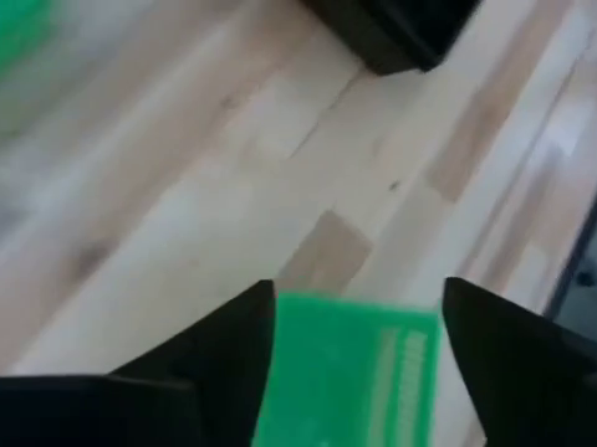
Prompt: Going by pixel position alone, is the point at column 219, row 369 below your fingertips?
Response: yes

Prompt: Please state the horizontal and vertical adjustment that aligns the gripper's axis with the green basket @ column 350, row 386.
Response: right by 0.4 inches / down by 5.9 inches

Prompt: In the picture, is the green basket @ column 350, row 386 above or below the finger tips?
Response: below

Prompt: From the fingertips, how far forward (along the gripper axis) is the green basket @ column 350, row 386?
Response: ~5.3 inches

